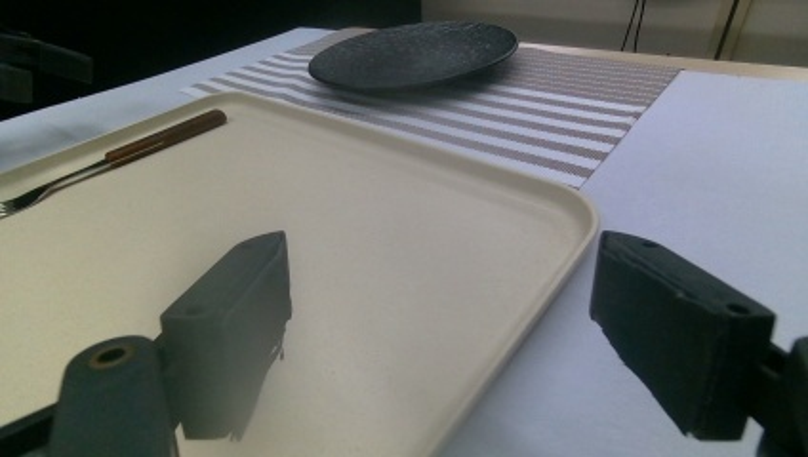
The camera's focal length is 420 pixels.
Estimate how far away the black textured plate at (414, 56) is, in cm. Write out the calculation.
True size ≈ 20.0 cm
Opposite edges: (309, 71), (516, 41)
Size in pixels = √((516 - 309)² + (71 - 41)²) = 209 px
Depth = focal length · true size / size in pixels = 420 · 20.0 / 209 = 40.2 cm
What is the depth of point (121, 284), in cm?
20.9
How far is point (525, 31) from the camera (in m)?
1.476
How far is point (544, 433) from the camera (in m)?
0.131
